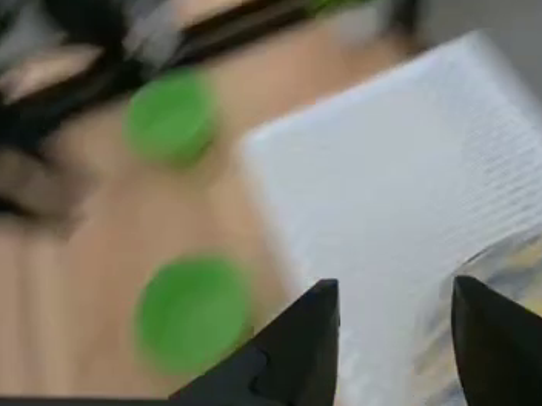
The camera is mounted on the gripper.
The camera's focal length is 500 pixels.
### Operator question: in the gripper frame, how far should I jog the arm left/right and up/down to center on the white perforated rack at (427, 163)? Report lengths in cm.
It's 5.6 cm to the right and 5.0 cm down.

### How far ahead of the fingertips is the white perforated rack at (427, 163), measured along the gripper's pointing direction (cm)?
Roughly 29.8 cm.

